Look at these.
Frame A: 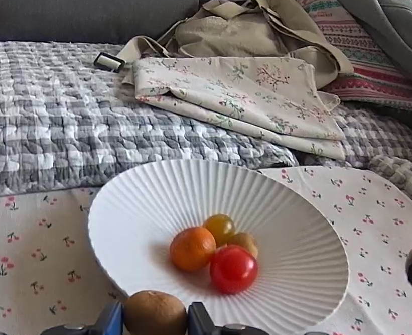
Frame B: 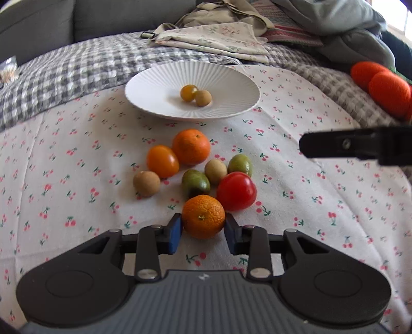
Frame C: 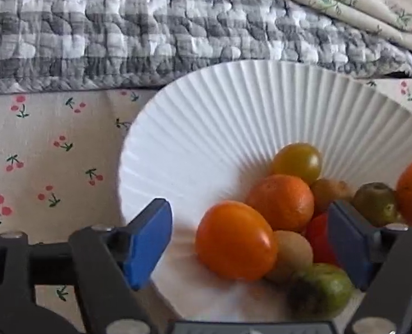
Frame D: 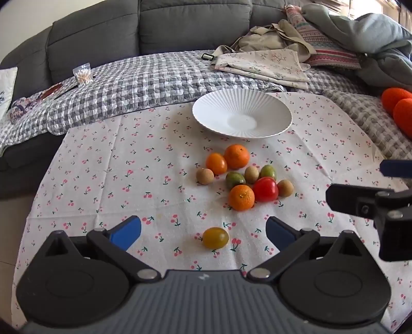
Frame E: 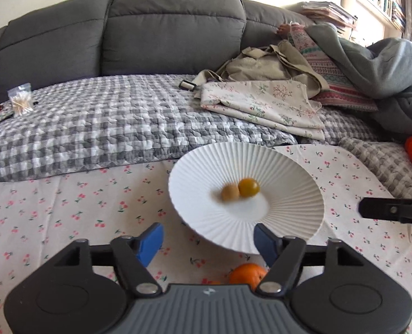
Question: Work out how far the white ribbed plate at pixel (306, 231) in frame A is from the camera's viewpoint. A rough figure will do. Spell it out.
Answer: three hundred thirty-four millimetres

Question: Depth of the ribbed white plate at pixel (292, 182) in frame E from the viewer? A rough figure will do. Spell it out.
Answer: three hundred six millimetres

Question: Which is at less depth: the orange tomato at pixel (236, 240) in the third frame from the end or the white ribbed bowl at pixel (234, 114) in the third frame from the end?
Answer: the orange tomato

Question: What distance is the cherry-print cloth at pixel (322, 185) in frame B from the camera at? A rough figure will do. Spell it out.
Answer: two hundred fifteen millimetres

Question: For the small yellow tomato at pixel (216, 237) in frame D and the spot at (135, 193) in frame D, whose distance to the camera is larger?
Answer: the spot at (135, 193) in frame D

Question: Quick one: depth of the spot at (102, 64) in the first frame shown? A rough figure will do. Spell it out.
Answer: five hundred ninety-one millimetres

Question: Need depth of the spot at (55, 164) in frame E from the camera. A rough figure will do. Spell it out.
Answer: three hundred millimetres

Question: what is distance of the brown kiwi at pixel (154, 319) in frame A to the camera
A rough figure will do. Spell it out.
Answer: one hundred thirty-one millimetres

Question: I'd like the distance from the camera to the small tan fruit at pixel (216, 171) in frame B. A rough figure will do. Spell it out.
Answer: one hundred ninety-seven millimetres

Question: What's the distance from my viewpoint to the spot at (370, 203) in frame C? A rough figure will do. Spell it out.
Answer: two hundred thirteen millimetres

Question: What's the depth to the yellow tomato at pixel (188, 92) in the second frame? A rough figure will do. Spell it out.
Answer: two hundred ninety-five millimetres

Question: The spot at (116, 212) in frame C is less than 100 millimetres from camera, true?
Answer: no

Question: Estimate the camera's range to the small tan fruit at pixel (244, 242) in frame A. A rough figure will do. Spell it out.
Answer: three hundred two millimetres

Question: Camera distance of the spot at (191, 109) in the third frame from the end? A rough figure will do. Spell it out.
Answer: two hundred forty-three millimetres

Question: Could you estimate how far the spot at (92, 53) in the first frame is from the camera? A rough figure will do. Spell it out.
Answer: six hundred ninety-five millimetres

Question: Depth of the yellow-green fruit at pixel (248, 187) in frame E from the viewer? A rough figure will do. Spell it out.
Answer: two hundred ninety-two millimetres

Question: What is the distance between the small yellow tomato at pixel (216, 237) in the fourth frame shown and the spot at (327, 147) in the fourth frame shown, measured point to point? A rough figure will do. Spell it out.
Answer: three hundred fourteen millimetres

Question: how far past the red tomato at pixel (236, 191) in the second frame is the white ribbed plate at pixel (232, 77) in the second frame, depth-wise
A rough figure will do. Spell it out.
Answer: one hundred fifty-two millimetres

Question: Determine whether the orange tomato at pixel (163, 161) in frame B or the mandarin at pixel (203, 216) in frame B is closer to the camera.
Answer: the mandarin

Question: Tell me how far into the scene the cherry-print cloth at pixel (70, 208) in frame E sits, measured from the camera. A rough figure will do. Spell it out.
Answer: two hundred sixty millimetres

